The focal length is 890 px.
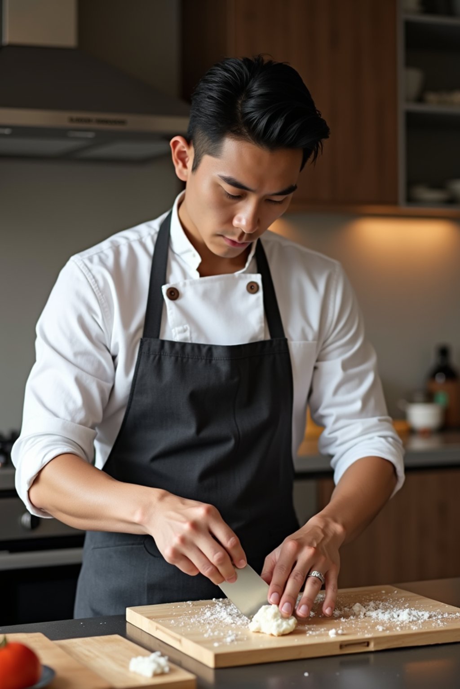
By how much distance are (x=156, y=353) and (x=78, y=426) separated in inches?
7.3

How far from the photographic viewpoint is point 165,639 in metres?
1.12

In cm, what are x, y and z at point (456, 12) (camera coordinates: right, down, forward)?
(80, -118, 317)

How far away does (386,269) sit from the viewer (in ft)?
10.7

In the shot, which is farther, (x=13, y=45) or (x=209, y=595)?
(x=13, y=45)

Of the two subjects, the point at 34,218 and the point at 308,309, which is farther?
the point at 34,218

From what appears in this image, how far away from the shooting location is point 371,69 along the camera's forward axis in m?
2.90

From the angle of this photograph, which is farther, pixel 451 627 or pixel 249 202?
pixel 249 202

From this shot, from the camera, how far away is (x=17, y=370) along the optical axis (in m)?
2.75

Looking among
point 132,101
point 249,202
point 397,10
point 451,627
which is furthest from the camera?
point 397,10

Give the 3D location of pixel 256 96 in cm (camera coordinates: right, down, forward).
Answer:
(4, -37, 132)

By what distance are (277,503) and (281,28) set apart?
5.82 feet

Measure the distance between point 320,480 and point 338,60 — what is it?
4.39 feet

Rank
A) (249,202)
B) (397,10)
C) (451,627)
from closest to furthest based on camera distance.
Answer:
(451,627)
(249,202)
(397,10)

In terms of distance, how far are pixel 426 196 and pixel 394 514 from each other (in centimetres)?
112

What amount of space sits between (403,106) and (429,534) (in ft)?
4.57

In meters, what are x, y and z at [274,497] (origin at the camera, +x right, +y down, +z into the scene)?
(0.08, 0.26, 1.53)

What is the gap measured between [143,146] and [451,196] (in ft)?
3.82

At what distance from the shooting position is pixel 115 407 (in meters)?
1.49

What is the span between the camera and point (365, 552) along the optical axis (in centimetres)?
260

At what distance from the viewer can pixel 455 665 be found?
41.0 inches

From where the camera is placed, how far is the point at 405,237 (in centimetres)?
330

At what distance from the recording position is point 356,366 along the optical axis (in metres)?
1.64
